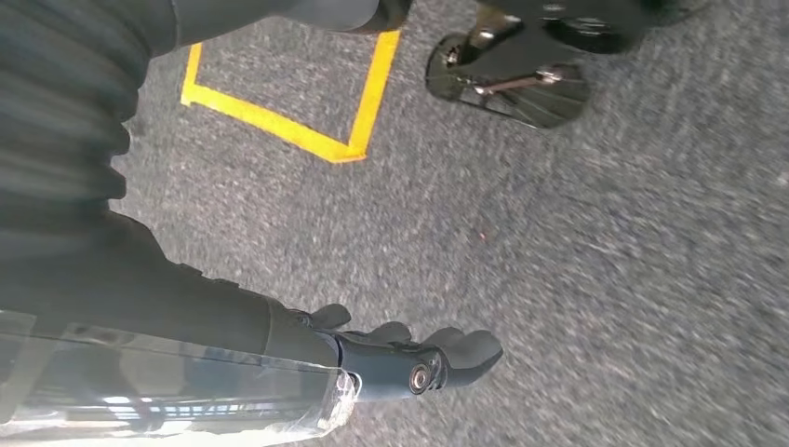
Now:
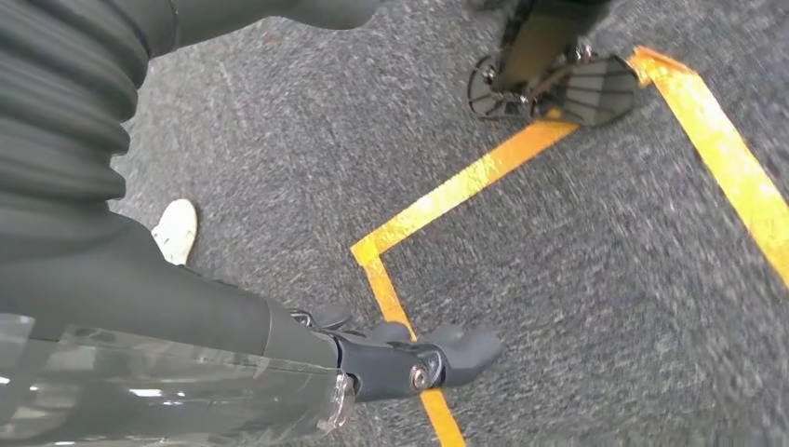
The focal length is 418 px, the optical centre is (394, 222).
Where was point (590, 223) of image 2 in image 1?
[556, 241]
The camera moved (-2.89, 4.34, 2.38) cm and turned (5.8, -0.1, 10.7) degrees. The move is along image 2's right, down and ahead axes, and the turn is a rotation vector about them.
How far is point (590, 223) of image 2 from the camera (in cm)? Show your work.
Match in image 1: (556, 241)
Lens distortion: small
Corrected for the turn = (556, 241) rotated by (-5.8, 0.1, -10.7) degrees = (562, 253)
Disparity in y = 253 − 223 = 30 px
Pixels from centre = 253 − 222 = 31 px
Depth = (focal length × move down − pixels from centre × move ahead) ÷ disparity = (418 × 4.34 − 31 × 2.38) ÷ 30 = (1814.12 − 73.78) ÷ 30 = 1740.34 ÷ 30 = 58.0 cm
